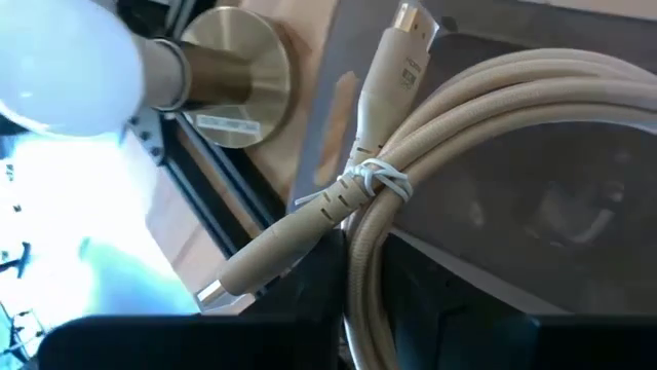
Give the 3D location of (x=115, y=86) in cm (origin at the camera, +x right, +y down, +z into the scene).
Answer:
(-9.8, -4.6, 15.0)

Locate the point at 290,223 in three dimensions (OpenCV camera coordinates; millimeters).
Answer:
(-12, 11, 97)

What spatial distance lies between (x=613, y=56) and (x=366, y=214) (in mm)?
161

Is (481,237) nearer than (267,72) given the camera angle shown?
Yes

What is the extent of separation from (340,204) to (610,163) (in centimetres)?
15.1

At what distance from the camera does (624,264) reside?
16.3 cm

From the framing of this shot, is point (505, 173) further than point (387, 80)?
Yes

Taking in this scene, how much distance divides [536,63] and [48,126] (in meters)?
0.186

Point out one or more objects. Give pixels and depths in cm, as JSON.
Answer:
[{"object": "tan coil", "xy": [452, 134], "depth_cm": 8.9}]

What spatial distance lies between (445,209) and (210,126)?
18.0 cm

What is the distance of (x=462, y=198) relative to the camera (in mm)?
197

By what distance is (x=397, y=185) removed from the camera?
0.295 feet

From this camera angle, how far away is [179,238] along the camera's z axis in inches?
12.85

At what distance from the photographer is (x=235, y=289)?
0.098 m

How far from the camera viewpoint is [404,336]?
7.8 centimetres

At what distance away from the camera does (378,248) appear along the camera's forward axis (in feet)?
0.303

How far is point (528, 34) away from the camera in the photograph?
0.176 metres

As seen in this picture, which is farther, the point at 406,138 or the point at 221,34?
the point at 221,34
